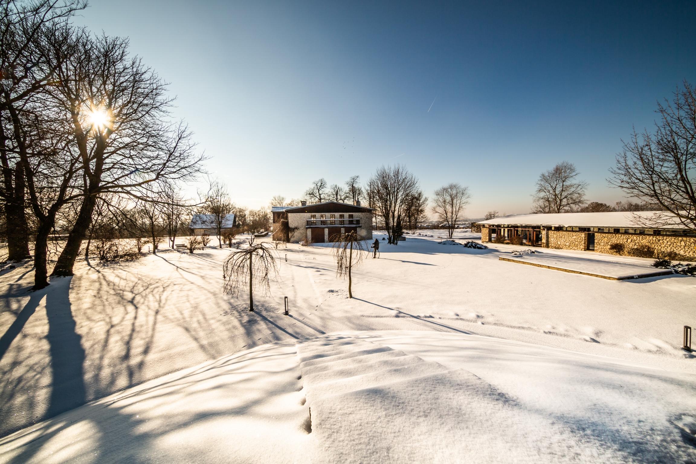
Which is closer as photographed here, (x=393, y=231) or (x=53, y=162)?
(x=53, y=162)

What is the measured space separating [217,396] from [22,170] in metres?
8.91

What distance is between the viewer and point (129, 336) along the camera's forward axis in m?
6.26

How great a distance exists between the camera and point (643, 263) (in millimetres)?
15805

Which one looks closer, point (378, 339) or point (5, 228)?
point (378, 339)

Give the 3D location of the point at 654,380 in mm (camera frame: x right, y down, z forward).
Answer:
(3492, 1697, 2629)

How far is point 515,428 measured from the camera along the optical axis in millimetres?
1778

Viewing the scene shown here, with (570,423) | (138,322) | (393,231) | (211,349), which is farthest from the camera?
(393,231)

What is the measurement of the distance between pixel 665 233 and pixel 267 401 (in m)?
29.3

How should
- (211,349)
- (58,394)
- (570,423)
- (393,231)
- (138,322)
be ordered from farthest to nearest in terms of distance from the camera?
1. (393,231)
2. (138,322)
3. (211,349)
4. (58,394)
5. (570,423)

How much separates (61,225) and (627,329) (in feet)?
63.5

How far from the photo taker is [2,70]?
216 inches

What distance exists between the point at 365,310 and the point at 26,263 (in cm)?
2085

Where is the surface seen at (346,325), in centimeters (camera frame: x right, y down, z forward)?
(-6, 290, 715)

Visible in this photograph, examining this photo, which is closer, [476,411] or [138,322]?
[476,411]

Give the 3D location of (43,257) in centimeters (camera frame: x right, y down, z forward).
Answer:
(-1178, 100, 893)

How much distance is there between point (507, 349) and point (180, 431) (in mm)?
5100

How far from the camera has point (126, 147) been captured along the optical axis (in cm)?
927

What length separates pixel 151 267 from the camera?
630 inches

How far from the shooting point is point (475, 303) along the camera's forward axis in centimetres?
872

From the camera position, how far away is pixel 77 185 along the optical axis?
8.59 m

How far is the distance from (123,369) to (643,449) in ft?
25.4

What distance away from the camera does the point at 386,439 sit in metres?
1.71
